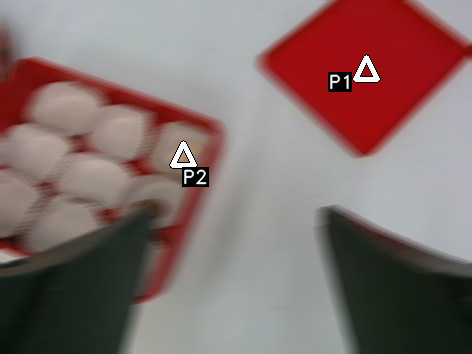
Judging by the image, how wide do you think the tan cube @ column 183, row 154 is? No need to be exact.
22 millimetres.
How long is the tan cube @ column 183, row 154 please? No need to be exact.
33 millimetres.
